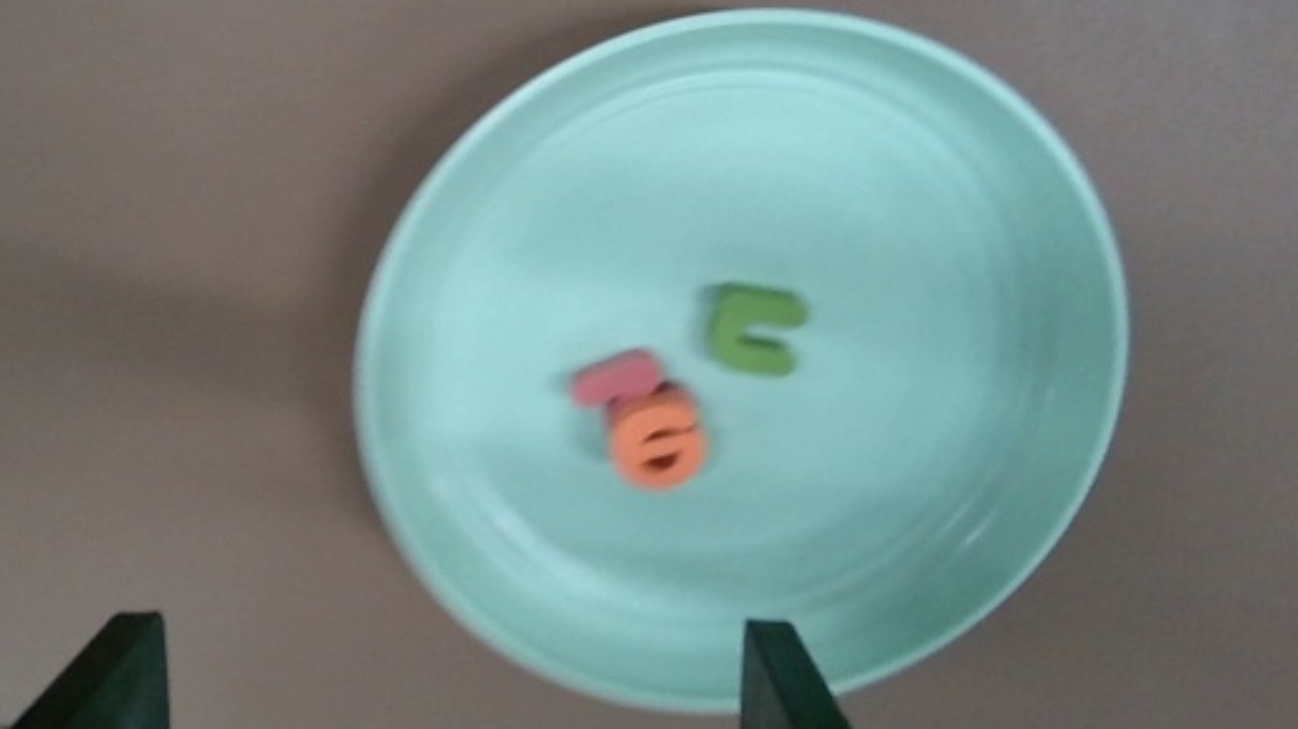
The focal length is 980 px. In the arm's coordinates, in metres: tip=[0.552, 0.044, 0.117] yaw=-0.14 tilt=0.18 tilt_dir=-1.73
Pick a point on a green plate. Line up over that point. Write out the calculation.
Green plate: pixel (471, 507)
Where the gripper would land: (485, 378)
Error right in the picture ≈ -0.005 m
Error up in the picture ≈ -0.039 m
Picture right, in the arm's axes = (cos(yaw), sin(yaw)) = (cos(-0.14), sin(-0.14)) = (0.990, -0.140)
Picture up, in the arm's axes = (-sin(yaw), cos(yaw)) = (0.140, 0.990)
Move = error right × picture right + error up × picture up = -0.005 × (0.990, -0.140) + (-0.039) × (0.140, 0.990) = (-0.010, -0.038) m
Goal = tip + move = (0.552, 0.044) + (-0.010, -0.038) = (0.542, 0.006) m
Distance to move = √((-0.010)² + (-0.038)²) = 0.039 m
Lined up already (within 0.02 m)? 0.039 ≥ 0.02, so no
